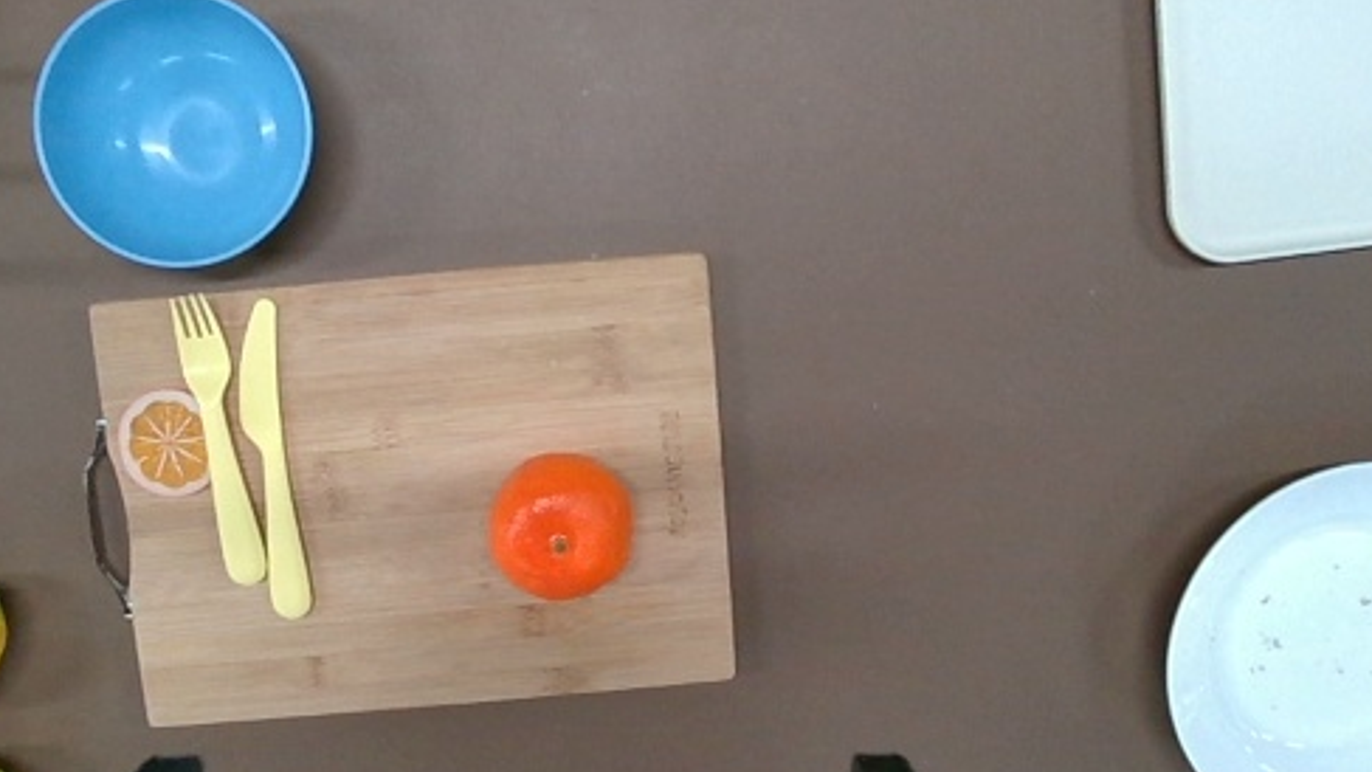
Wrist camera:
Would a 10 centimeters slot accommodate the orange located at column 564, row 525 widthwise? Yes.
Find the depth of the orange located at column 564, row 525. No need to be exact. Reply in plain English. I'd estimate 54 centimeters.
depth of the white plate located at column 1339, row 657
No need to be exact. Reply in plain English. The depth is 62 centimeters.
